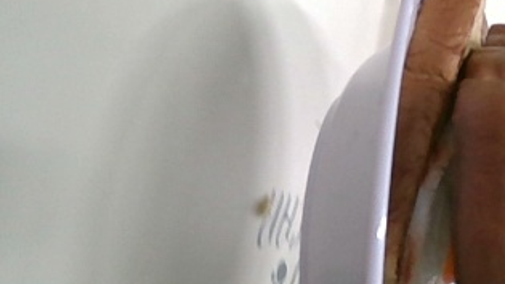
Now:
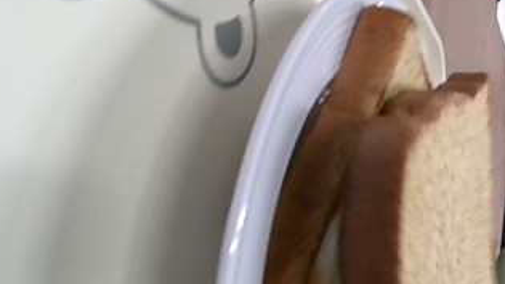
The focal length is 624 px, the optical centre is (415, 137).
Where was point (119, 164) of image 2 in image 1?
out of view
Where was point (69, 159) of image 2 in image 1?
out of view
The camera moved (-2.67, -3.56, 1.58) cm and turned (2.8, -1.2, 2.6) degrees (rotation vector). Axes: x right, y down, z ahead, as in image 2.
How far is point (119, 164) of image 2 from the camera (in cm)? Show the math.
Match in image 1: out of view, so can't triangulate
Depth ~ 15.6 cm
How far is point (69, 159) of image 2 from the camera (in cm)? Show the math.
Match in image 1: out of view, so can't triangulate
Depth ~ 14.0 cm
